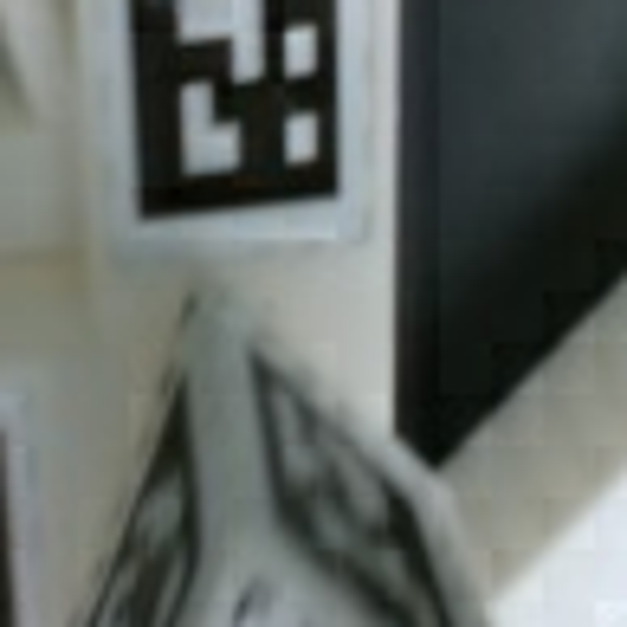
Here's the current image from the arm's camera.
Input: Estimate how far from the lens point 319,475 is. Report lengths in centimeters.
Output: 9.3 cm.
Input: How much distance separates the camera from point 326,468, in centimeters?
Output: 9.4 cm.
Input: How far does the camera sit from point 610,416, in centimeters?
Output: 20.2 cm.
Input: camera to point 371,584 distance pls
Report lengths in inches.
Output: 3.4 in.
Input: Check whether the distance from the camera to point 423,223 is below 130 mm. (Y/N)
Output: N.
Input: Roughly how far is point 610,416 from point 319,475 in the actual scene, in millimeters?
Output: 123 mm.
